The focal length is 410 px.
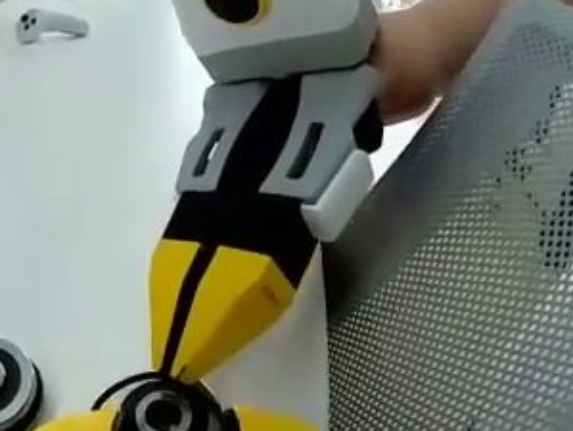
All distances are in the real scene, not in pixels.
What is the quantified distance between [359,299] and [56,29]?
0.617 metres

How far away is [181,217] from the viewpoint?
0.153 meters

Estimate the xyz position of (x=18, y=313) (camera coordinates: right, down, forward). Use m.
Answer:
(-0.125, 0.047, 0.157)

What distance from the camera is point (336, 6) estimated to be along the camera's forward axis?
13.4cm

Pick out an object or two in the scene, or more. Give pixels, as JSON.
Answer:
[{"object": "ring", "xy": [125, 389]}]

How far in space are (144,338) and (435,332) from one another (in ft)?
0.435

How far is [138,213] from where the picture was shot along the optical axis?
0.232 metres

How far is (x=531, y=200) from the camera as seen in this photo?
154 millimetres

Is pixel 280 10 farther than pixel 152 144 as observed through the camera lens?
No

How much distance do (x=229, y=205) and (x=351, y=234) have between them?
10.9 cm

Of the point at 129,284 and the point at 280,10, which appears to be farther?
the point at 129,284

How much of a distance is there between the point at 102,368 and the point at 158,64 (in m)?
0.408

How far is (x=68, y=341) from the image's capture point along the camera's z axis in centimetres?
15.3

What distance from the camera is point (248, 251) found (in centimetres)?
12.9

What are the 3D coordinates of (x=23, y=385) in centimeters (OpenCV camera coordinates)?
(-9.2, 6.3, 11.5)

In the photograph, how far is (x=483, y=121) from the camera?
179 millimetres

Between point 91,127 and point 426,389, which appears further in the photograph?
point 91,127

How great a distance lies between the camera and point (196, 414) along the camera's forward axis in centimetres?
12.6
